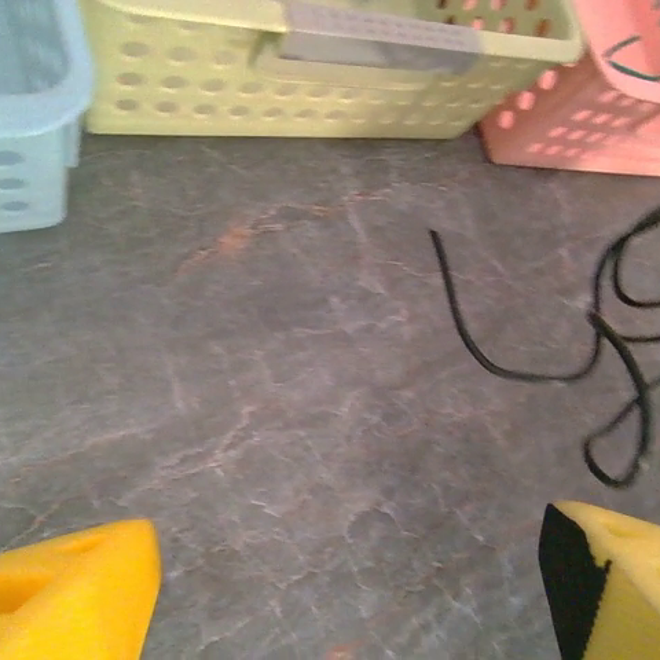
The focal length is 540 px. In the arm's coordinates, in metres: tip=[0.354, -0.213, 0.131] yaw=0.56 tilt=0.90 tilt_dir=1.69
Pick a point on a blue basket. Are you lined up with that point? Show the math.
Blue basket: at (7, 116)
Going straight down, the gripper lands at: (199, 526)
Gap right in the image ~ -0.068 m
Gap up in the image ~ 0.087 m
Image right, in the arm's axes = (cos(yaw), sin(yaw)) = (cos(0.56), sin(0.56)) = (0.847, 0.531)
Image up, in the arm's axes = (-sin(yaw), cos(yaw)) = (-0.531, 0.847)
Move = gap right * image right + gap up * image up = -0.068 * (0.847, 0.531) + 0.087 * (-0.531, 0.847) = (-0.104, 0.038) m
Target = tip + move = (0.354, -0.213) + (-0.104, 0.038) = (0.250, -0.175) m
Distance to move = sqrt((-0.104)**2 + 0.038**2) = 0.111 m
Lined up (within 0.02 m)? 0.111 >= 0.02, so no
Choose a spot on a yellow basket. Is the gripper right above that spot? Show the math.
Yellow basket: at (187, 68)
Going straight down, the gripper lands at: (199, 526)
Gap right in the image ~ -0.027 m
Gap up in the image ~ 0.148 m
Image right, in the arm's axes = (cos(yaw), sin(yaw)) = (cos(0.56), sin(0.56)) = (0.847, 0.531)
Image up, in the arm's axes = (-sin(yaw), cos(yaw)) = (-0.531, 0.847)
Move = gap right * image right + gap up * image up = -0.027 * (0.847, 0.531) + 0.148 * (-0.531, 0.847) = (-0.101, 0.111) m
Target = tip + move = (0.354, -0.213) + (-0.101, 0.111) = (0.253, -0.102) m
Distance to move = sqrt((-0.101)**2 + 0.111**2) = 0.150 m
Lined up (within 0.02 m)? 0.150 >= 0.02, so no
